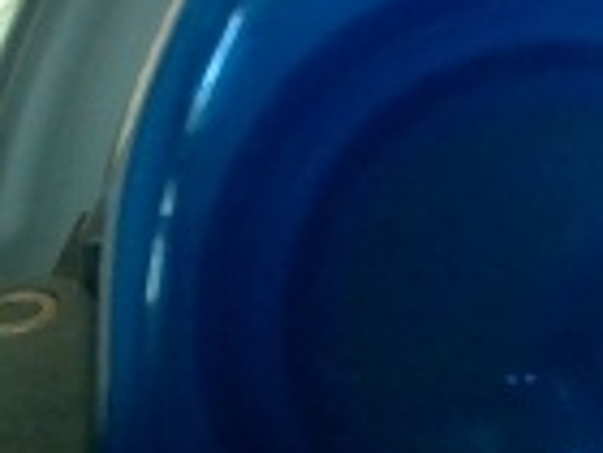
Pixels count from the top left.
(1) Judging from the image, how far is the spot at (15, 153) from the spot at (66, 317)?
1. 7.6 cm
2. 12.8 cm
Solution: 2
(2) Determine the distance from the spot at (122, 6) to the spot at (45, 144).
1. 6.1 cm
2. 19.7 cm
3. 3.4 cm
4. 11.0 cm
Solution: 3
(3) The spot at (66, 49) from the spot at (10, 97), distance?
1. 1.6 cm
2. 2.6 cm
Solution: 1
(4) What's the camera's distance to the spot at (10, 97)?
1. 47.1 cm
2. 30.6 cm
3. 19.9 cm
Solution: 3
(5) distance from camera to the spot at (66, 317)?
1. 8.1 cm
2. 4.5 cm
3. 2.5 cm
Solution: 1
